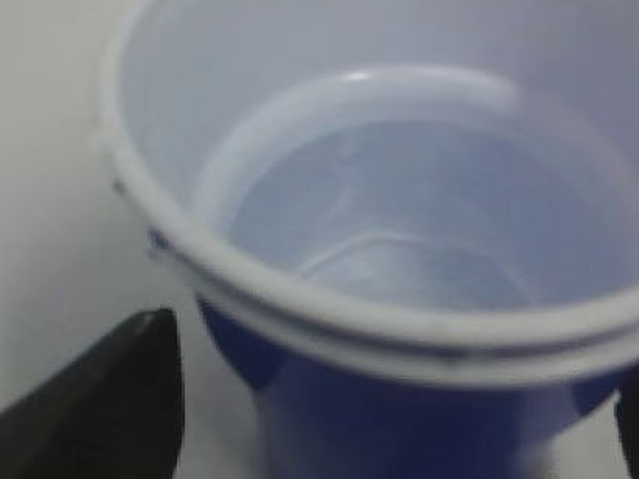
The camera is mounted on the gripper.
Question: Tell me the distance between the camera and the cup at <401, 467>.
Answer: around 0.093 m

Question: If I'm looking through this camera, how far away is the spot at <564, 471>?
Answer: around 0.140 m

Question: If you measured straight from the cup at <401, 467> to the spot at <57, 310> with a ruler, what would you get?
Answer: around 0.095 m

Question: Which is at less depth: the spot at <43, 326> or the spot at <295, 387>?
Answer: the spot at <295, 387>

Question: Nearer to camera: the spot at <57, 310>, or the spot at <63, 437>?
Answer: the spot at <63, 437>

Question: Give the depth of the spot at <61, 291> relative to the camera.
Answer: around 0.167 m

